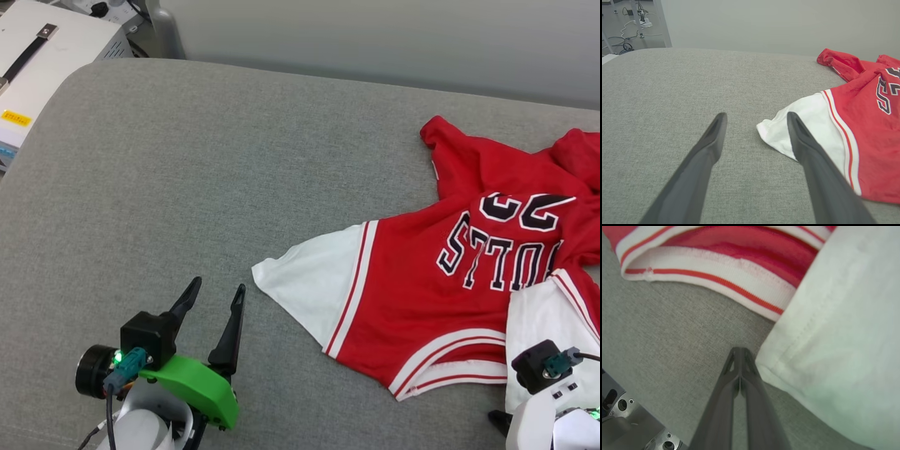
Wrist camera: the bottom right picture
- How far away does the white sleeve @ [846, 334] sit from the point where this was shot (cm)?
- The depth is 7.8 cm.
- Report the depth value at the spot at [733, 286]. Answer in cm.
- The depth is 8.3 cm.
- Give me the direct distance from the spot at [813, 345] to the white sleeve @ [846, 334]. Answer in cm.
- That's roughly 1.6 cm.
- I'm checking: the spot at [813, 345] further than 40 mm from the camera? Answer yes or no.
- yes
